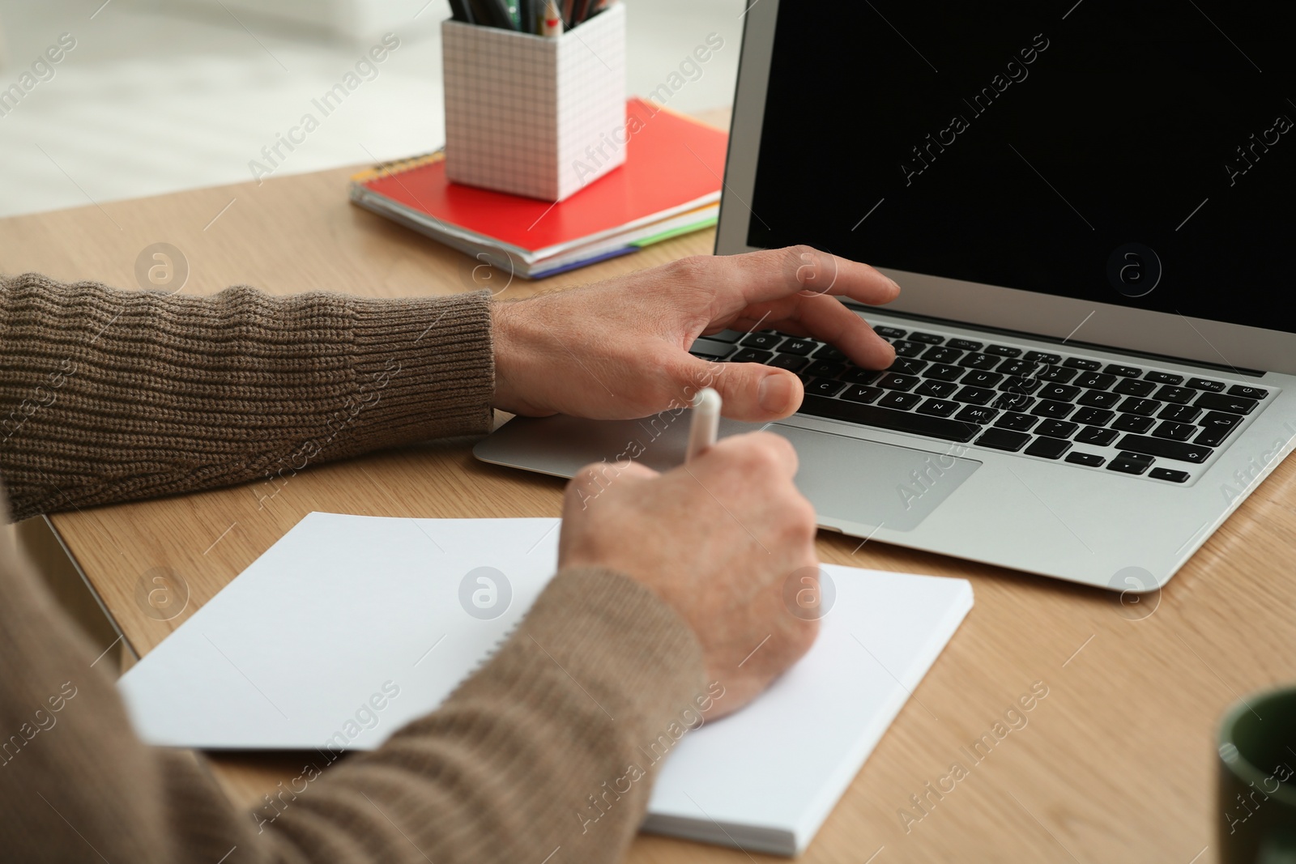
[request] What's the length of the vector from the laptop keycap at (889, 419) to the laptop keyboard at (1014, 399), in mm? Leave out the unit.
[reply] 57
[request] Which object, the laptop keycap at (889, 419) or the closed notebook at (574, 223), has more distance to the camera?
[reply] closed notebook
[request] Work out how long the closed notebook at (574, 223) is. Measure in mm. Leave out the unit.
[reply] 217
